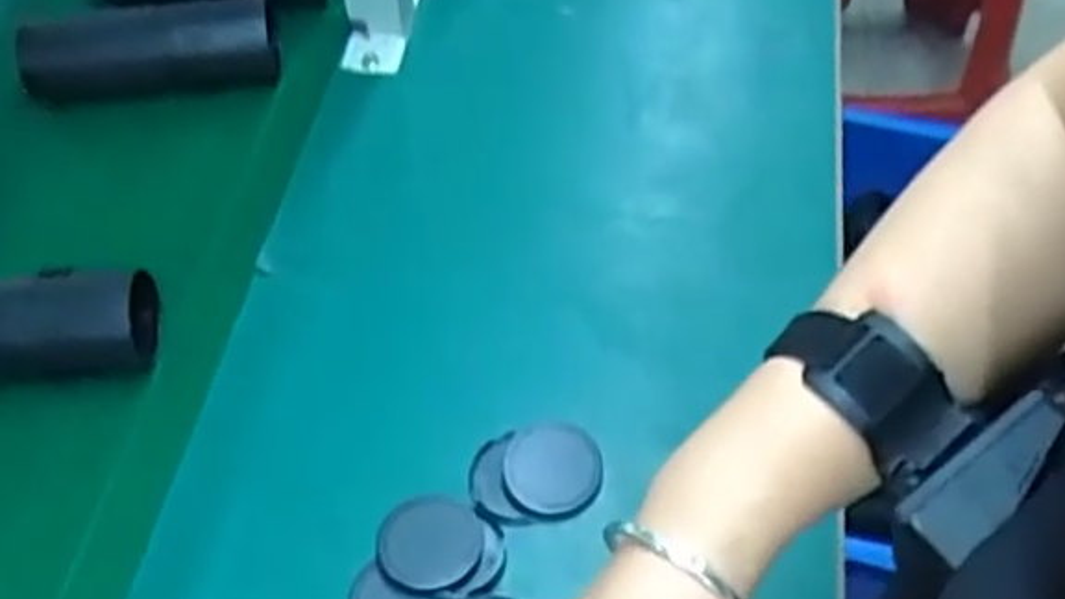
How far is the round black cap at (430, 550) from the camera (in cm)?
56.5
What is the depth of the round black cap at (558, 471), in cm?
59.8
